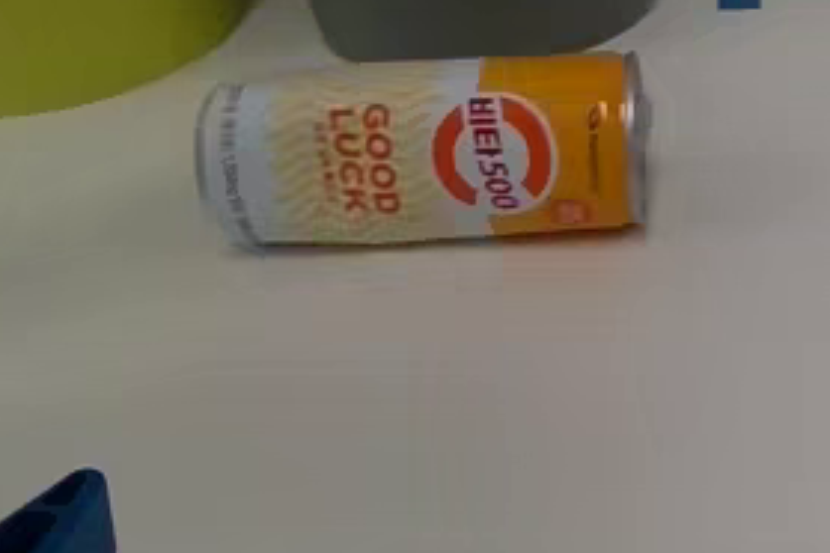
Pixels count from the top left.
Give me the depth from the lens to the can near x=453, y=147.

approx. 0.336 metres

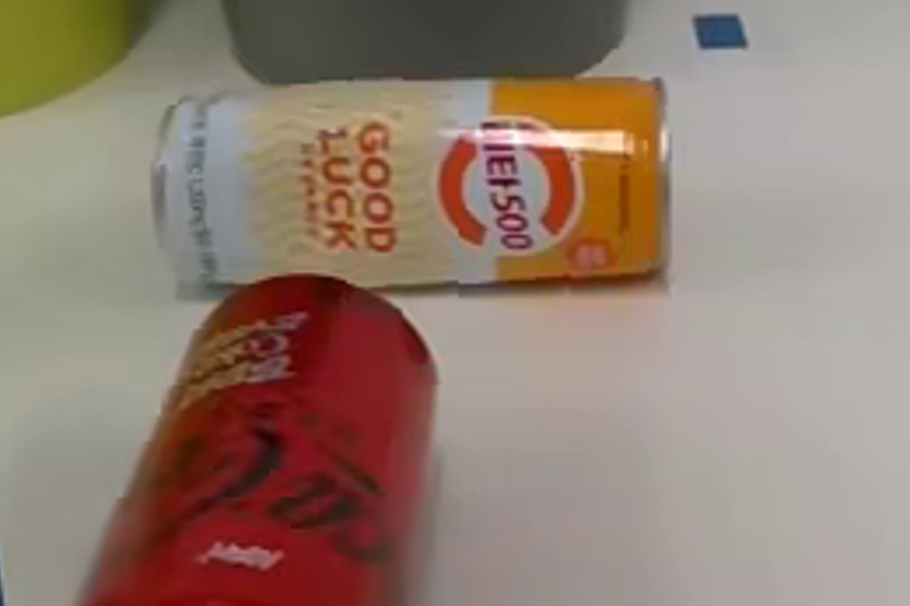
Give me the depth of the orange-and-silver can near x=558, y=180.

approx. 0.347 metres

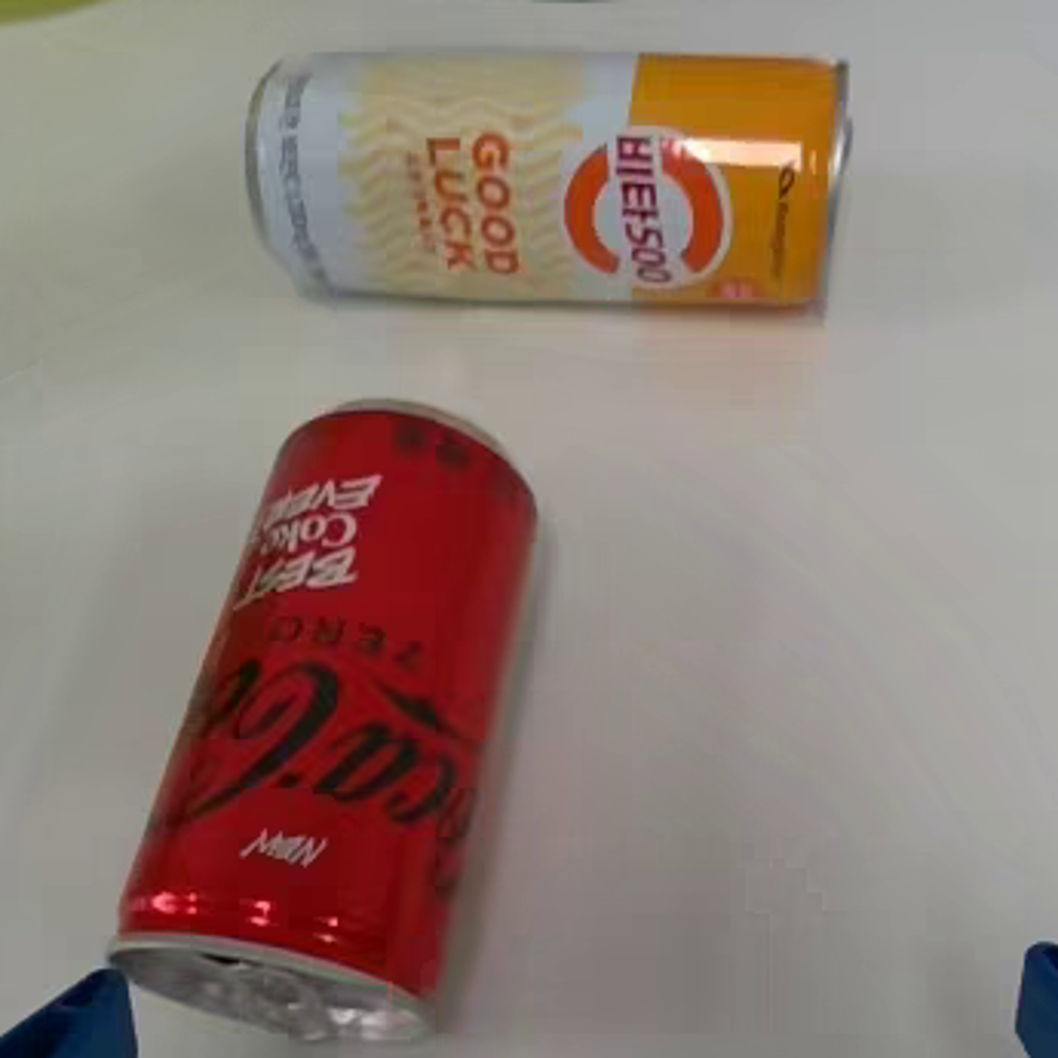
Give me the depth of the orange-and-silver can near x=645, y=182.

approx. 0.255 metres

